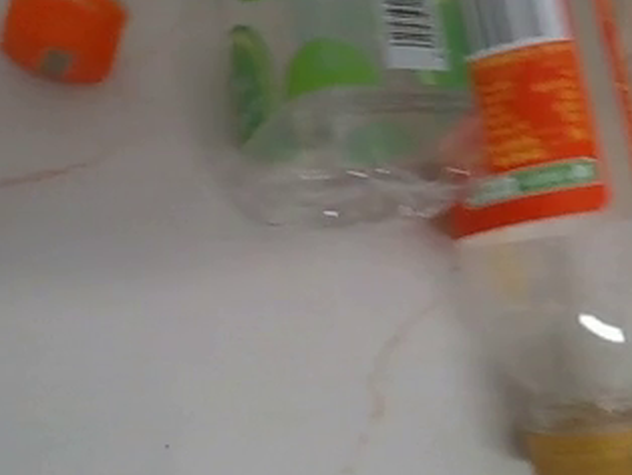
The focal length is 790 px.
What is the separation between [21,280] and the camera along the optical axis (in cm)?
20.1

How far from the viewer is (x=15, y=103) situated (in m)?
0.210

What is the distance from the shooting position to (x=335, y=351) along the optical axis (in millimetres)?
231

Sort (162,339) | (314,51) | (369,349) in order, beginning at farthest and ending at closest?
1. (369,349)
2. (162,339)
3. (314,51)

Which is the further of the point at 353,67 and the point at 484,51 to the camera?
the point at 484,51

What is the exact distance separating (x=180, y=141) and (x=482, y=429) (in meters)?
0.124

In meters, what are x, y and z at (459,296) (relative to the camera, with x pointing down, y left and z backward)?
(0.018, -0.044, -0.252)

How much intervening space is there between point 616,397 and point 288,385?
8.8cm

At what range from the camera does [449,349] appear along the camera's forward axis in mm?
247

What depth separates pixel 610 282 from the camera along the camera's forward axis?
0.707 ft

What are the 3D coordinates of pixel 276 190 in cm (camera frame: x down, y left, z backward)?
(-1.2, 1.0, -20.5)

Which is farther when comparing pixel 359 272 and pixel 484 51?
pixel 359 272

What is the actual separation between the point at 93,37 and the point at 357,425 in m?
0.128

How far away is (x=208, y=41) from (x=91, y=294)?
0.281 feet

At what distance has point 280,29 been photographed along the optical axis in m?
0.194

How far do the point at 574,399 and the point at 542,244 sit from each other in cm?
4.3

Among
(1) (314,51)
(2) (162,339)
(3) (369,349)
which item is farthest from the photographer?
(3) (369,349)

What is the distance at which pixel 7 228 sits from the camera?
202 mm

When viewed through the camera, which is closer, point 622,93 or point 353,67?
point 353,67

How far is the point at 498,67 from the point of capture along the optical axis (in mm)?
216

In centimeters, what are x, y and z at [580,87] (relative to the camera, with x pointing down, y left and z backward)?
(-4.0, -7.1, -21.3)

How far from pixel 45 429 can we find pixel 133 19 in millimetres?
118

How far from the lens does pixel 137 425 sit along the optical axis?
20.4 centimetres
